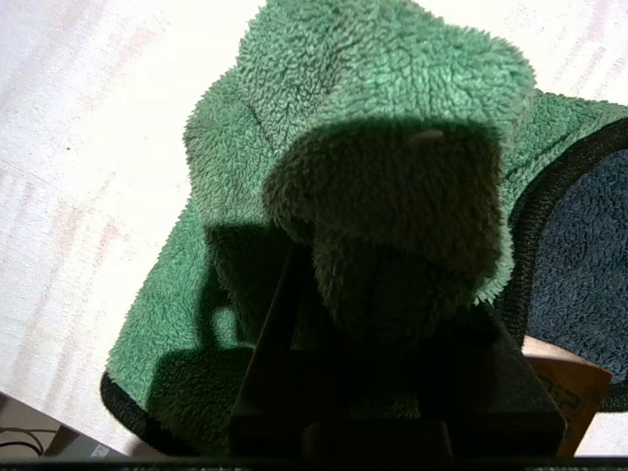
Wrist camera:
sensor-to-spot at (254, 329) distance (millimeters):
125
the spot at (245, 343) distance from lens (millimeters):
130
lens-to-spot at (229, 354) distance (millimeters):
131
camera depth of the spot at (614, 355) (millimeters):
151
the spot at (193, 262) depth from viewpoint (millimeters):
134
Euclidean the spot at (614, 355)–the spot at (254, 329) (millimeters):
134
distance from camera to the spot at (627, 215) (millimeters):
147
